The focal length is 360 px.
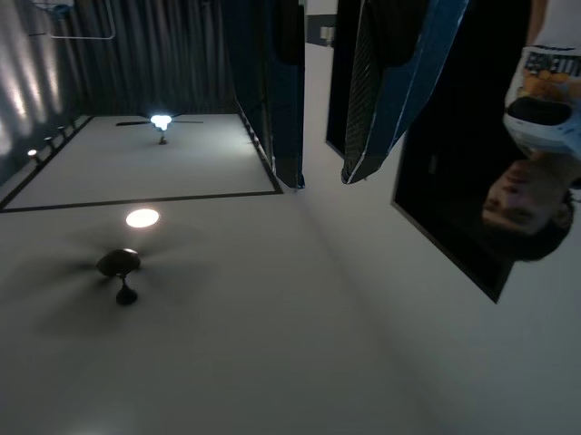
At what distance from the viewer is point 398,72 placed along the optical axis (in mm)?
66

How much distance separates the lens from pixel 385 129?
7.7 cm

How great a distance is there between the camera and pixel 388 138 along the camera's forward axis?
0.081 metres

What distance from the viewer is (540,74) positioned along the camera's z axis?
0.894 metres

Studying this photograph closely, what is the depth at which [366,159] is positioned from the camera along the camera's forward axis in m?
0.094

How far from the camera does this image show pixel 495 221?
102.1 centimetres

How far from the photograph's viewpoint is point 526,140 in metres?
0.914

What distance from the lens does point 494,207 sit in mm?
1029
